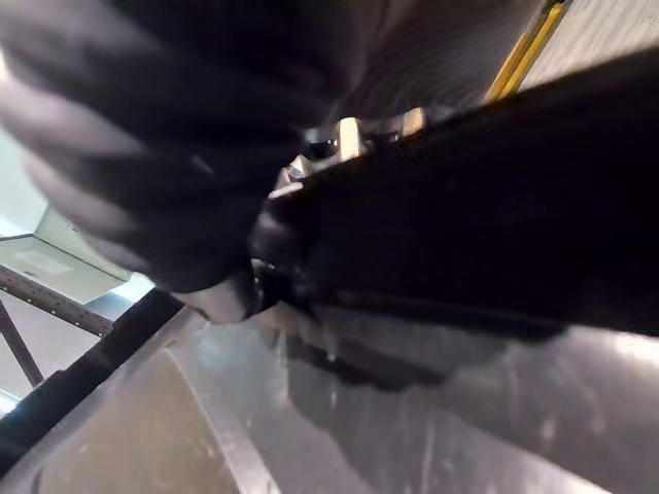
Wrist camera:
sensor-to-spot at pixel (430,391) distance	8 cm.
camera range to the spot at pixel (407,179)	8 cm.
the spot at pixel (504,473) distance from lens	8 cm.
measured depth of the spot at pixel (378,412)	8 cm.
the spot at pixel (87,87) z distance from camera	4 cm.
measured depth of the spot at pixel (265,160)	6 cm.
